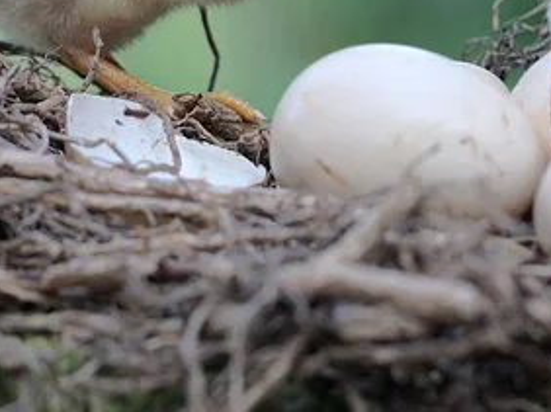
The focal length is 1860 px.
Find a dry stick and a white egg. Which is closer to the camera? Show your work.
Dry stick: at (387, 289), depth ≈ 27.6 cm
White egg: at (405, 131), depth ≈ 32.5 cm
Comparison: 27.6 < 32.5
Closer to the camera: dry stick
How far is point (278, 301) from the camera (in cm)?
28.3
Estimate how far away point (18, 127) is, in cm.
36.8
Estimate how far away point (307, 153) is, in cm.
33.2
